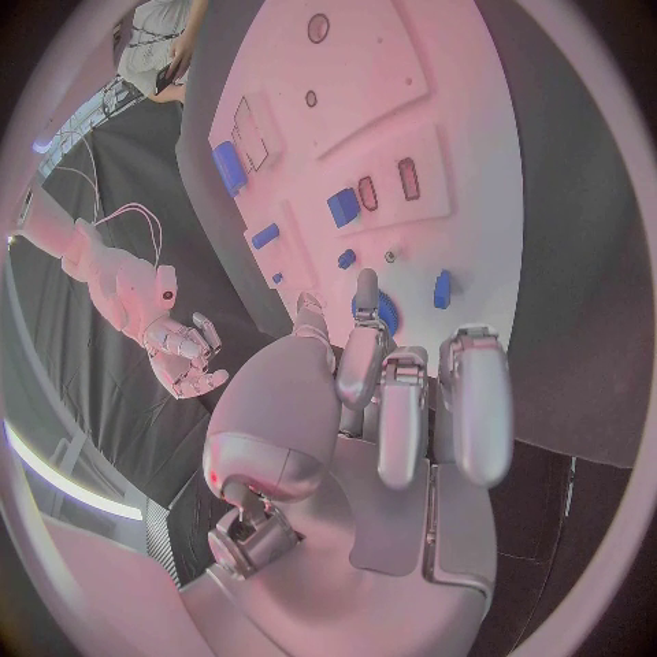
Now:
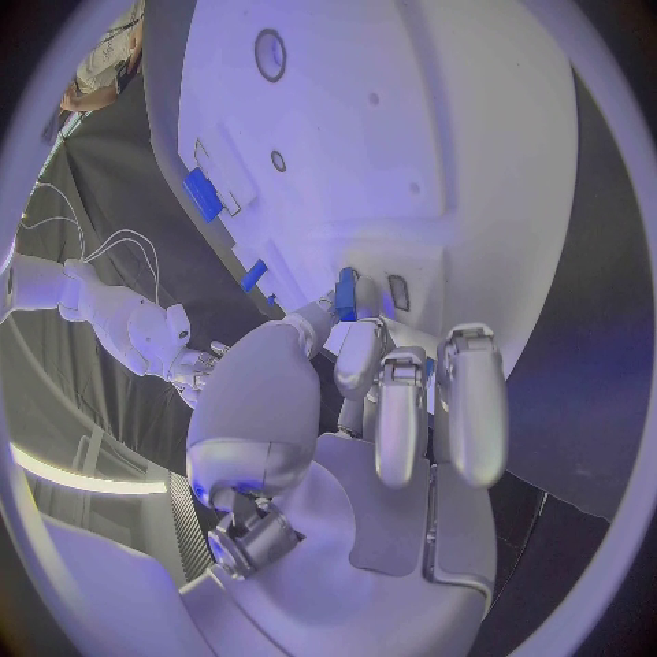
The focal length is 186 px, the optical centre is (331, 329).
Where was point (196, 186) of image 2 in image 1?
[223, 157]
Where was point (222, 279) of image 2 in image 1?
[223, 303]
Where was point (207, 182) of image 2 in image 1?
[234, 153]
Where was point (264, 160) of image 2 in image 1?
[299, 103]
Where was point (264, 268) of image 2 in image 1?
[276, 233]
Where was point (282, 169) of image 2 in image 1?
[313, 104]
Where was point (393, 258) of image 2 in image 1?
[400, 141]
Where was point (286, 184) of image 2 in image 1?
[314, 116]
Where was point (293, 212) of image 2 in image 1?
[316, 143]
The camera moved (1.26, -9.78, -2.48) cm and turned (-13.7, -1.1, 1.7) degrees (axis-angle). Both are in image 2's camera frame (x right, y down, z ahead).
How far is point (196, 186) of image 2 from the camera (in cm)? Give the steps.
In image 1: (223, 157)
Lens distortion: too large to triangulate
Depth by eye ≈ 17.8 cm
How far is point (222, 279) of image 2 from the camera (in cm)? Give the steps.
In image 1: (223, 303)
Lens distortion: too large to triangulate
Depth by eye ≈ 91.0 cm
